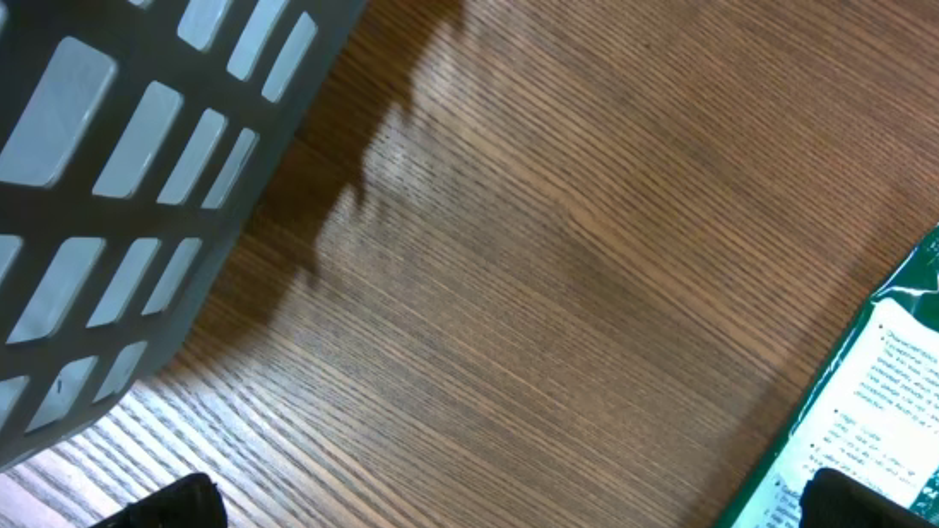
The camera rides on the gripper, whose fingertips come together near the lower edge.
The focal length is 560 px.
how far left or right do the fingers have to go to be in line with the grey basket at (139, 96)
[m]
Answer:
0.08 left
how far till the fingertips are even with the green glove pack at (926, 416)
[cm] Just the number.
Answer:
9
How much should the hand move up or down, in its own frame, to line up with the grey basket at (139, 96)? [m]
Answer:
0.06 up
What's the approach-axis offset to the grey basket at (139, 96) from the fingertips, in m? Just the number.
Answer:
0.06
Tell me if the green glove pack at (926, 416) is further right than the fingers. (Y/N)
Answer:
Y
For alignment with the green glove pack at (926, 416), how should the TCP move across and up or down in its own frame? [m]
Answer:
0.15 right; 0.05 down
